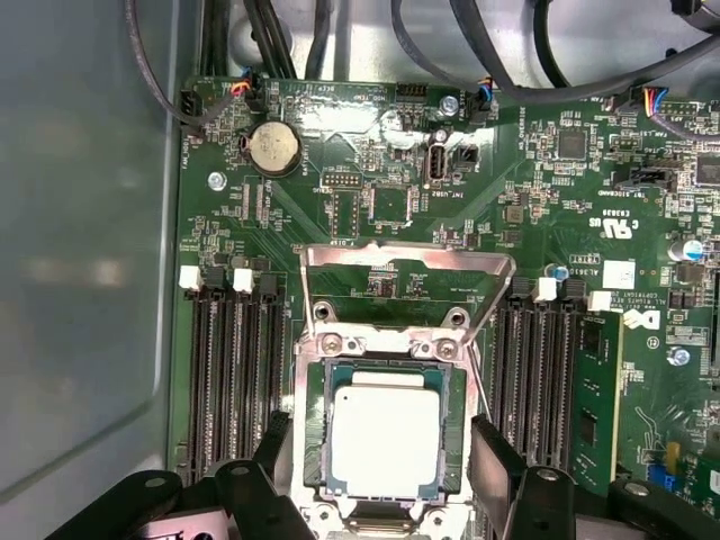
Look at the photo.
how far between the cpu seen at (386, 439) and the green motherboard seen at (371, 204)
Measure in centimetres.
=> 9.6 cm
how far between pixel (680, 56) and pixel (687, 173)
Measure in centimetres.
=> 4.6 cm
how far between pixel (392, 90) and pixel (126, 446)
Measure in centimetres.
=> 17.1 cm
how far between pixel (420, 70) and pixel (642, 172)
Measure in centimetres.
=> 10.2 cm
